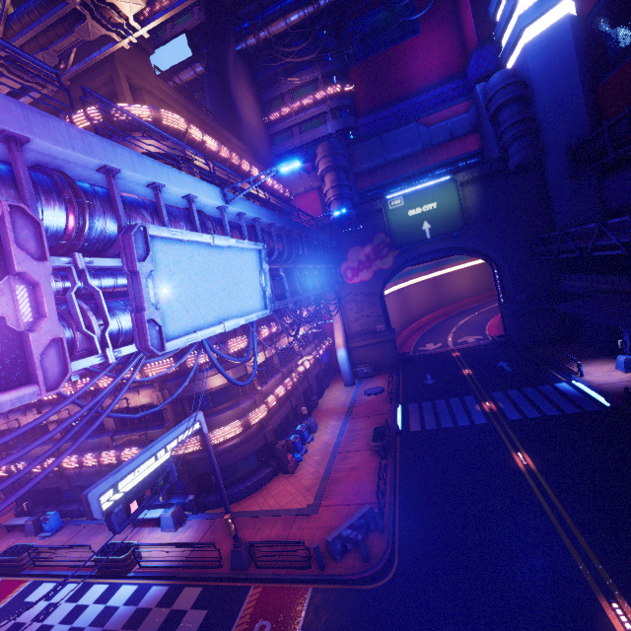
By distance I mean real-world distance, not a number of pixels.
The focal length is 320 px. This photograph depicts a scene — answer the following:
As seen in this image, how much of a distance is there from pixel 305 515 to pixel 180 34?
181 ft

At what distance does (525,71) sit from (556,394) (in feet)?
94.9

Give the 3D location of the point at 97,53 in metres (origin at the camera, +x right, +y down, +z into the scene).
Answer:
(-9.82, -11.76, 14.18)

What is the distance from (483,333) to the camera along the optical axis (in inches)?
1639

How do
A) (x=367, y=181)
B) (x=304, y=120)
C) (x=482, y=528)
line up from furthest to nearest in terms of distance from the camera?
1. (x=304, y=120)
2. (x=367, y=181)
3. (x=482, y=528)

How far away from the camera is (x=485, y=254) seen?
3466 centimetres

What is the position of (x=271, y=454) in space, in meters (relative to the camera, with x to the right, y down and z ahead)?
(-2.93, 9.25, 21.06)

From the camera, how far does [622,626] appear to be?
885 centimetres

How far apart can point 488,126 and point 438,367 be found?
23.9 meters

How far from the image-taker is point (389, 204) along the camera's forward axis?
33406mm

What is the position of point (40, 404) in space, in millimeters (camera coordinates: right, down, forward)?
(-18317, 5952, 21047)

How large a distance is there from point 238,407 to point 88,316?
44.1 ft

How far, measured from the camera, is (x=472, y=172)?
102 ft

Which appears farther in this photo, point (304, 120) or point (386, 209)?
point (304, 120)

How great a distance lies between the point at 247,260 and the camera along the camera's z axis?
12.5 meters

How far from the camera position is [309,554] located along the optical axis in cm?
1295

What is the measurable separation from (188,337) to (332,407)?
75.3 feet

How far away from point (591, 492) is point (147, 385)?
2253cm

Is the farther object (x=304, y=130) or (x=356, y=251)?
(x=304, y=130)

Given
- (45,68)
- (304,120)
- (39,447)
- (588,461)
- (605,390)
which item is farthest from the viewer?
(304,120)

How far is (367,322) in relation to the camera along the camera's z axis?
36.5 m

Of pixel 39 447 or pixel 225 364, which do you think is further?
pixel 39 447

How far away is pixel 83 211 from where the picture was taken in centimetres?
680
